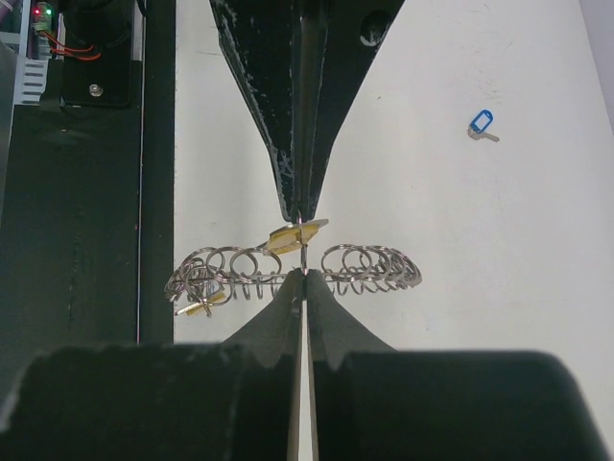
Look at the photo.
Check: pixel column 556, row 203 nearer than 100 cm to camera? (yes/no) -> yes
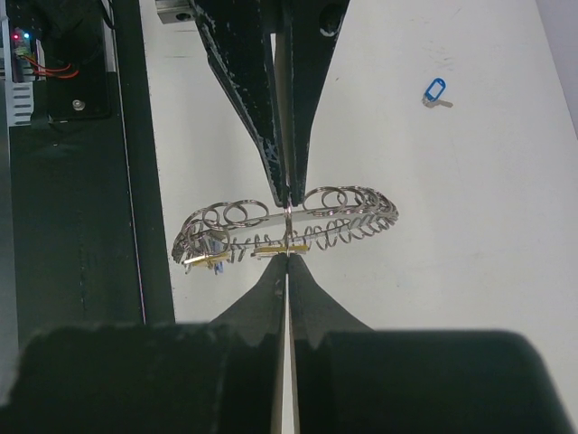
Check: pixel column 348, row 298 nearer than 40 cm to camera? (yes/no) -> no
